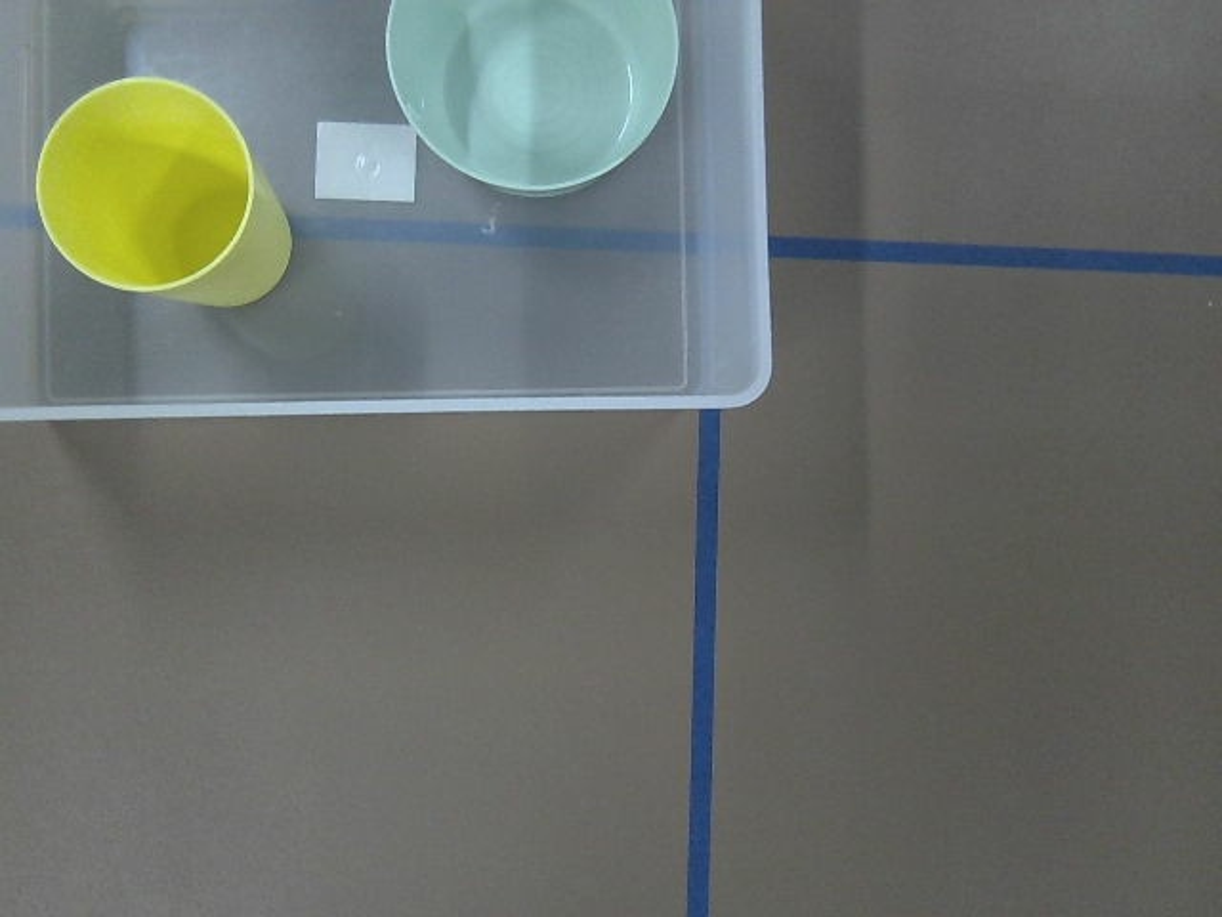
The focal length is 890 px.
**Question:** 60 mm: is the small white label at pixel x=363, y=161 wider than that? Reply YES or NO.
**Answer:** NO

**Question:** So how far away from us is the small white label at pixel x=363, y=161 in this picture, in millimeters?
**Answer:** 405 mm

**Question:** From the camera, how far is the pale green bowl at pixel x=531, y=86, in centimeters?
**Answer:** 40.7 cm

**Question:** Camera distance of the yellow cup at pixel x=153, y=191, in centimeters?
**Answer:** 37.6 cm

